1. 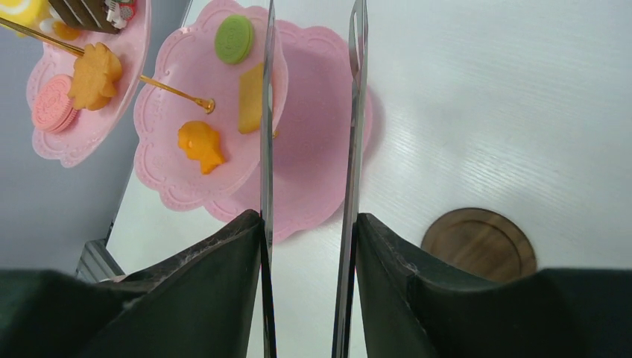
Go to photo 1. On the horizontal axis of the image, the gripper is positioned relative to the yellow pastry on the right.
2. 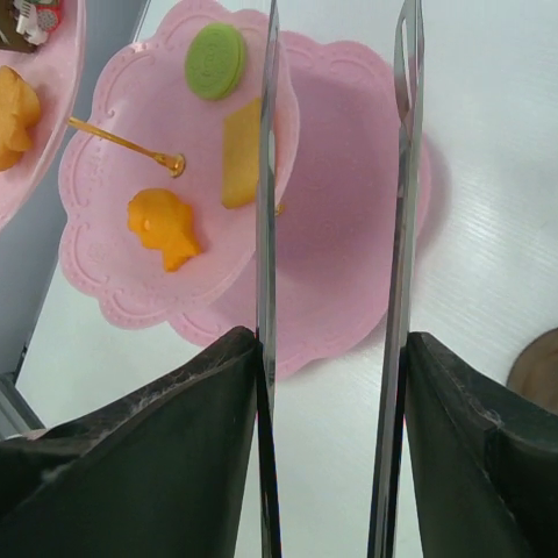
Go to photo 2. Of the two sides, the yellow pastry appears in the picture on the left.
